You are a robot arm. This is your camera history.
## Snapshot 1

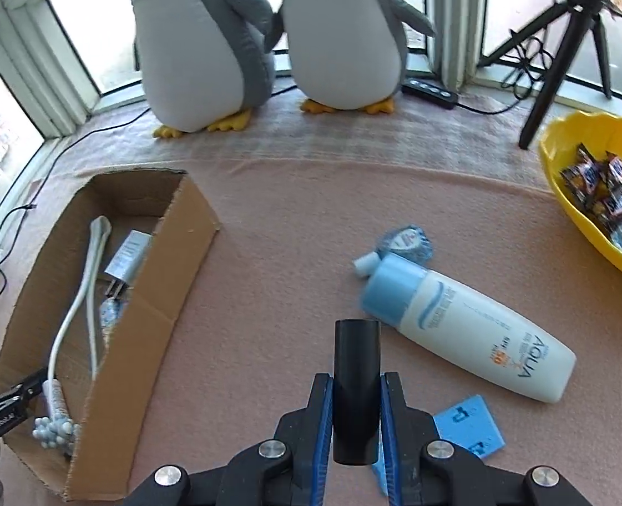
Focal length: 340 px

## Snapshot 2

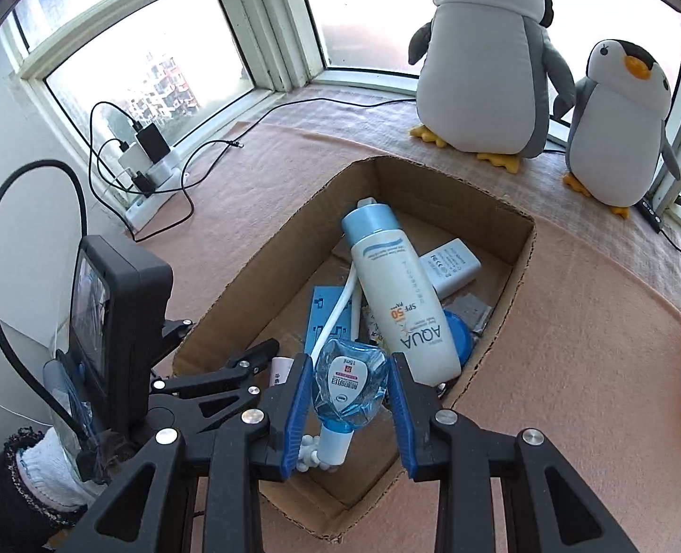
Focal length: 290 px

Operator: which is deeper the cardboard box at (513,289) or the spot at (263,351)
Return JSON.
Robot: {"answer": "spot at (263,351)"}
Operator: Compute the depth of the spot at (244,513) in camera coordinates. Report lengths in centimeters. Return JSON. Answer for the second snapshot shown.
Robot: {"answer_cm": 4.2}
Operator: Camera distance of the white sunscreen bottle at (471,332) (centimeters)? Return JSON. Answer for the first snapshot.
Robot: {"answer_cm": 17.7}
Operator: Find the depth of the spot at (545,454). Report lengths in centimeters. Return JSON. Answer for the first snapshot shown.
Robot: {"answer_cm": 14.5}
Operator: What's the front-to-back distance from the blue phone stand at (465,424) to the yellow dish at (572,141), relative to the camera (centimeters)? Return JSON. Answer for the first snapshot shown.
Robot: {"answer_cm": 6.6}
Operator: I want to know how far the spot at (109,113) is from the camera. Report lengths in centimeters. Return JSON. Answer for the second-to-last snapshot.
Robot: {"answer_cm": 55.6}
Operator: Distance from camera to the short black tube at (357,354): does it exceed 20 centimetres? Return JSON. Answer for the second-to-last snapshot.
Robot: {"answer": false}
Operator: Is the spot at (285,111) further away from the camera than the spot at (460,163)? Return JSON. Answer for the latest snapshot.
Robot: {"answer": true}
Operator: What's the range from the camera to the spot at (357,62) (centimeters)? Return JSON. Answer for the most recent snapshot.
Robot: {"answer_cm": 46.6}
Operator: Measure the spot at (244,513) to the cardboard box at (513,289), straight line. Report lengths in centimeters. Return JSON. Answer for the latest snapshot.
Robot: {"answer_cm": 18.7}
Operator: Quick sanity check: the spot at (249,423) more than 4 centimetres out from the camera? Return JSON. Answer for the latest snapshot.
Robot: {"answer": true}
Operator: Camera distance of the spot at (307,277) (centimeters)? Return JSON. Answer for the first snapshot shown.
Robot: {"answer_cm": 25.0}
